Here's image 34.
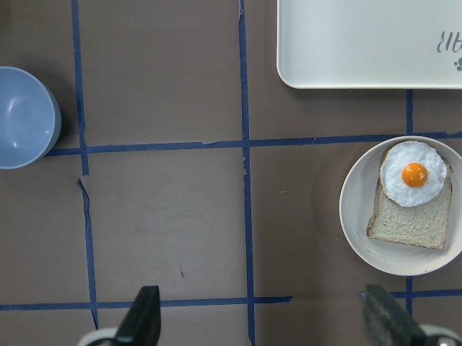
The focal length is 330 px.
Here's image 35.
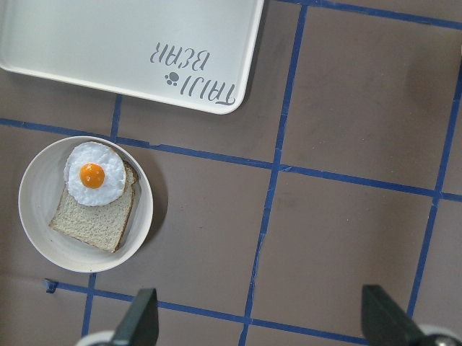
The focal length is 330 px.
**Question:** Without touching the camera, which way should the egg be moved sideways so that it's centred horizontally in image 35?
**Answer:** right

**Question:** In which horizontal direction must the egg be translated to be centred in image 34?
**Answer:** left

